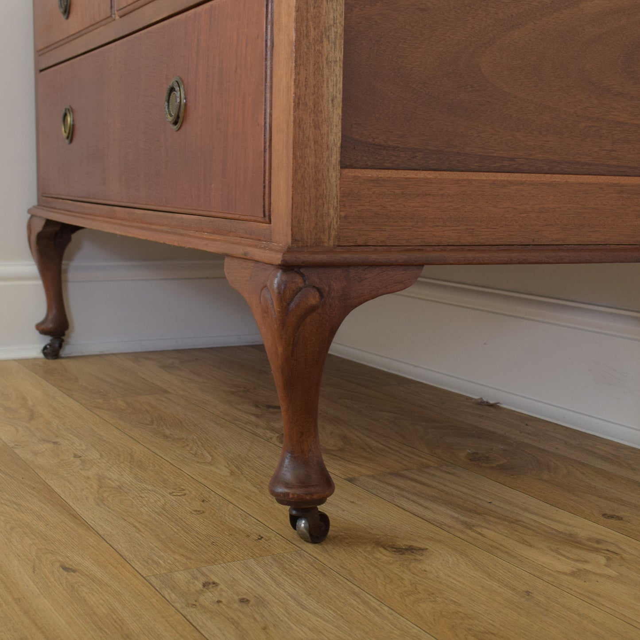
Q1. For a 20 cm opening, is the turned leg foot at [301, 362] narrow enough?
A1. Yes.

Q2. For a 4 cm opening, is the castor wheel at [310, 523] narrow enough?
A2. Yes.

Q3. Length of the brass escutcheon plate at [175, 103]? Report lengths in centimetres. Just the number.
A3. 5.5

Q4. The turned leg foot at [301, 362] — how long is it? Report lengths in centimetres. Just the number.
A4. 23.2

